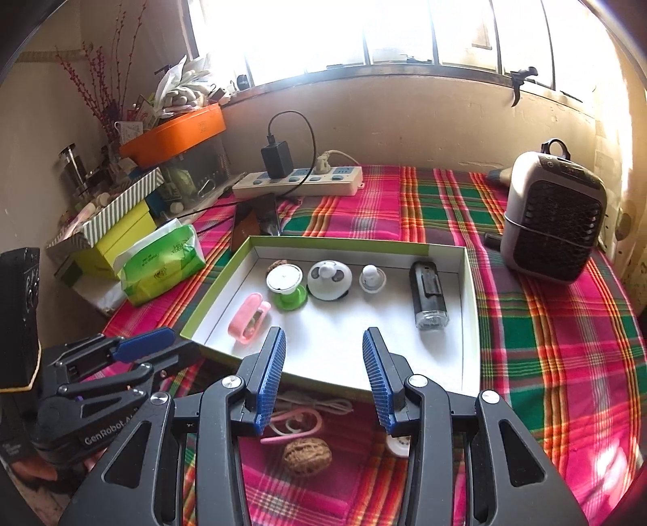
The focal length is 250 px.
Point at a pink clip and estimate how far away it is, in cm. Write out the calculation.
Pixel: (248, 318)
Edge pixels: (237, 310), (260, 324)
Apparent span = sqrt((260 - 237)**2 + (324 - 310)**2) = 27 px
True span ~ 2.5 cm
Depth = focal length * true span / apparent span = 250 * 2.5 / 27 = 23.1 cm
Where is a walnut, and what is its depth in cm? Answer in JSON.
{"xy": [306, 457], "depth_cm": 12.0}
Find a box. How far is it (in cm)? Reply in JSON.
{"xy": [324, 333], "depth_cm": 21.5}
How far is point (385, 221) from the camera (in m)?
0.32
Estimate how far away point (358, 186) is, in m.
0.41
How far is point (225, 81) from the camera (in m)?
0.44
